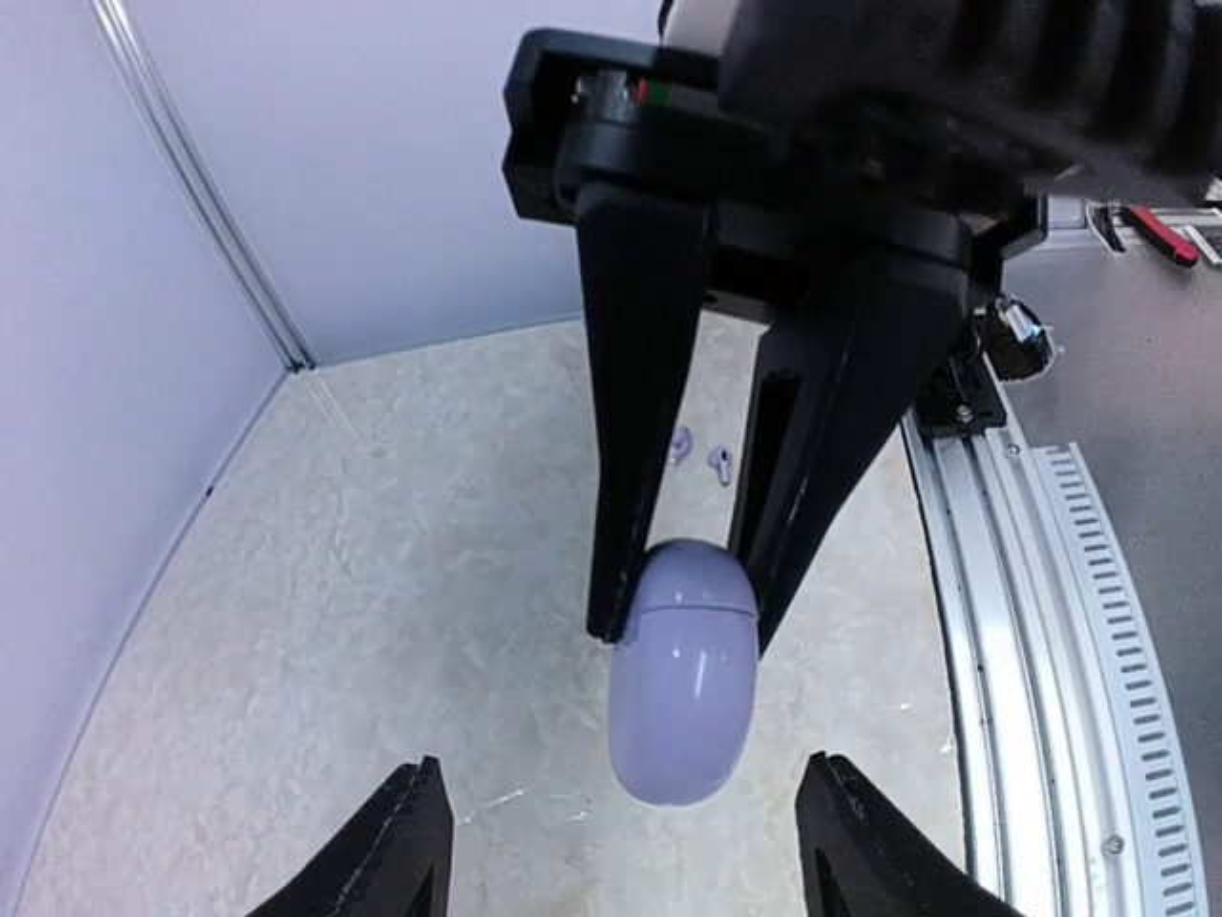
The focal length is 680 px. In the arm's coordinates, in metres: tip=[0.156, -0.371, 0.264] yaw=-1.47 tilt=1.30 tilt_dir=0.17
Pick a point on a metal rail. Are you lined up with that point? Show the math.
Metal rail: pixel (1030, 631)
Spot straight below the gripper: (639, 814)
Error right in the picture ≈ 0.177 m
Error up in the picture ≈ 0.139 m
Picture right, in the arm's axes = (cos(yaw), sin(yaw)) = (cos(-1.47), sin(-1.47)) = (0.101, -0.995)
Picture up, in the arm's axes = (-sin(yaw), cos(yaw)) = (0.995, 0.101)
Move = error right × picture right + error up × picture up = 0.177 × (0.101, -0.995) + 0.139 × (0.995, 0.101) = (0.156, -0.162) m
New position = tip + move = (0.156, -0.371) + (0.156, -0.162) = (0.312, -0.533) m
Distance to move = √(0.156² + (-0.162)²) = 0.225 m
Lined up (within 0.02 m)? 0.225 ≥ 0.02, so no
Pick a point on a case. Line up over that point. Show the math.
Case: pixel (678, 681)
Spot straight below the gripper: (639, 814)
Error right in the picture ≈ 0.011 m
Error up in the picture ≈ 0.016 m
Picture right, in the arm's axes = (cos(yaw), sin(yaw)) = (cos(-1.47), sin(-1.47)) = (0.101, -0.995)
Picture up, in the arm's axes = (-sin(yaw), cos(yaw)) = (0.995, 0.101)
Move = error right × picture right + error up × picture up = 0.011 × (0.101, -0.995) + 0.016 × (0.995, 0.101) = (0.017, -0.009) m
New position = tip + move = (0.156, -0.371) + (0.017, -0.009) = (0.173, -0.380) m
Distance to move = √(0.017² + (-0.009)²) = 0.019 m
Lined up before the move (within 0.02 m)? 0.019 < 0.02, so yes
